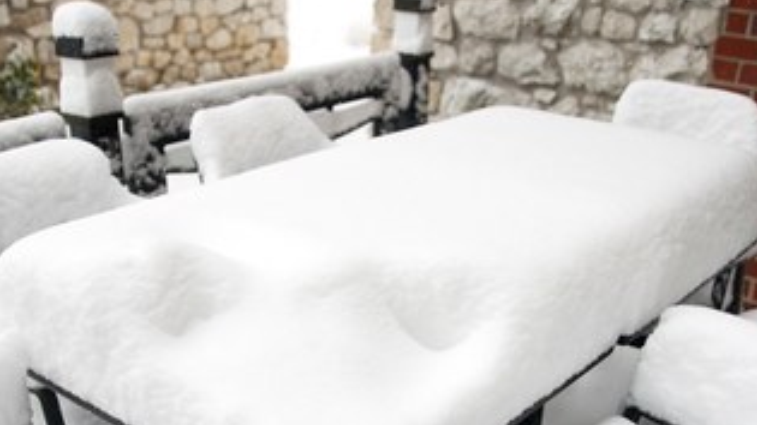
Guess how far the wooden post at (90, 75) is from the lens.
Approximately 2.21 meters.
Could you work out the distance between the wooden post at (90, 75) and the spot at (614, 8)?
~1.52 meters
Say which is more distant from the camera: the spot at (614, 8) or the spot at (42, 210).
The spot at (614, 8), it's more distant.
